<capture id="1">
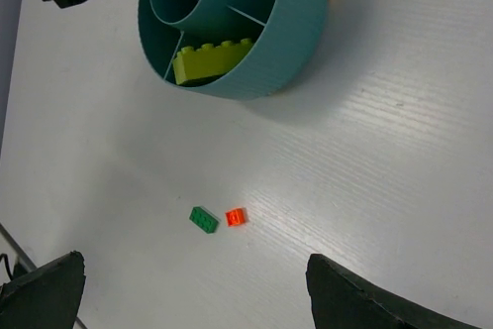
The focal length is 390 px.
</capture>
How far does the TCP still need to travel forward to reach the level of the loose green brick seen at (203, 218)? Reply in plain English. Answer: The forward offset of the loose green brick seen at (203, 218) from the gripper's fingertips along the gripper's axis is 187mm.
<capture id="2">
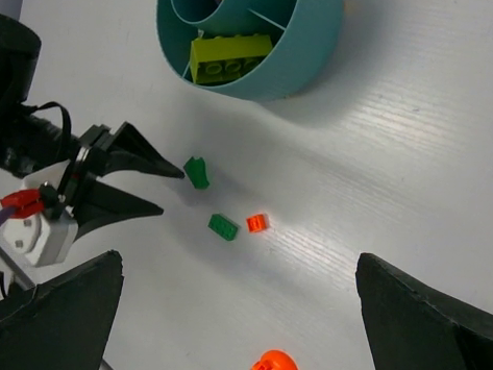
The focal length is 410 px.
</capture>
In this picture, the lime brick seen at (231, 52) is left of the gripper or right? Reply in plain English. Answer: Relative to my fingers, the lime brick seen at (231, 52) is on my left.
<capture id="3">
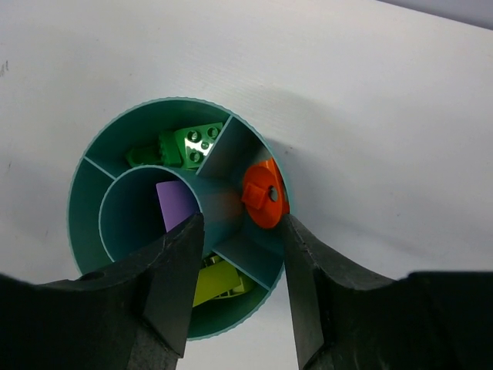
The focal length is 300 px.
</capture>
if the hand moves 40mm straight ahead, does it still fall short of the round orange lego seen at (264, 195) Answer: yes
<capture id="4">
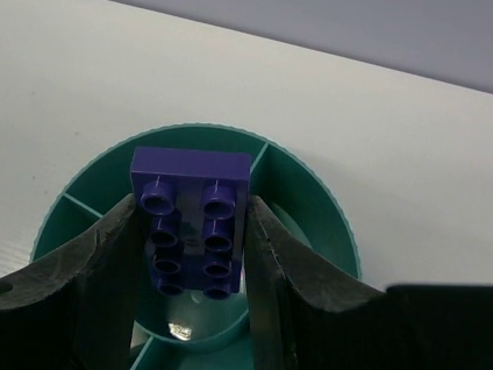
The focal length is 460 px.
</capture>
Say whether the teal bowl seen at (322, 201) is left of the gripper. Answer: no
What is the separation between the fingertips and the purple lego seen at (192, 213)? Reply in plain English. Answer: The distance from the fingertips to the purple lego seen at (192, 213) is 24mm.
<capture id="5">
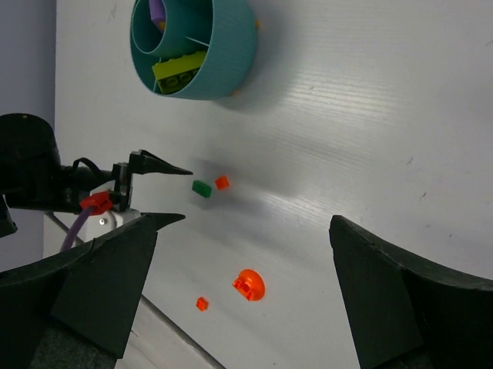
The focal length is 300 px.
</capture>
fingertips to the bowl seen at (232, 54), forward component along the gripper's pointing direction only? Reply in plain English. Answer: Projected onto the approach axis, the distance from the fingertips to the bowl seen at (232, 54) comes to 249mm.
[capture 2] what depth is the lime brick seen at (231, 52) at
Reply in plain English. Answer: The photo places the lime brick seen at (231, 52) at a depth of 315mm.
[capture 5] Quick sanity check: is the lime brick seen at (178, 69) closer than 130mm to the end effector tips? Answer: no
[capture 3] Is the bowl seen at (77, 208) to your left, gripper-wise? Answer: yes
